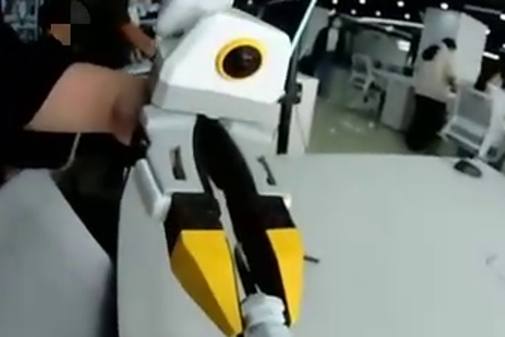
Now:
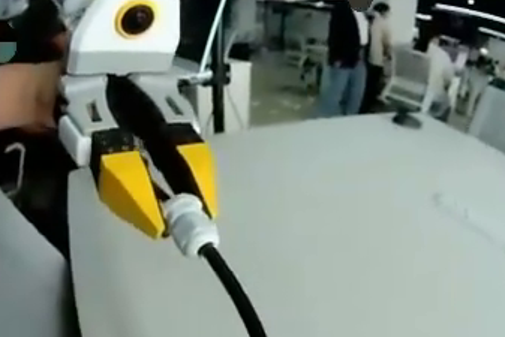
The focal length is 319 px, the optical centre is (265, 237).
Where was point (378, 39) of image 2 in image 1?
[443, 74]
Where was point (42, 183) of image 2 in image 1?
[93, 163]
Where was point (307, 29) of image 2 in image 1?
[375, 52]
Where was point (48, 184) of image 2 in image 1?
[99, 165]
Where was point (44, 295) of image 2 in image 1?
[86, 301]
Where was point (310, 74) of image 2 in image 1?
[374, 98]
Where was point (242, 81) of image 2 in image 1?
[308, 99]
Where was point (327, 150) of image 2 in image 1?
[389, 191]
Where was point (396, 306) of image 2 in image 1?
out of view
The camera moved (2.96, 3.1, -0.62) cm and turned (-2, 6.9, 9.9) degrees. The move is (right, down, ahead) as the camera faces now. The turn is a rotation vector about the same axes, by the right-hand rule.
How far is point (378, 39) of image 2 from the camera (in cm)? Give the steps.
Same point in image 1: (443, 74)
Lens distortion: too large to triangulate
Estimated depth ≈ 281.8 cm
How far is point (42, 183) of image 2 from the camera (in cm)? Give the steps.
Same point in image 1: (93, 163)
Lens distortion: too large to triangulate
Estimated depth ≈ 112.0 cm
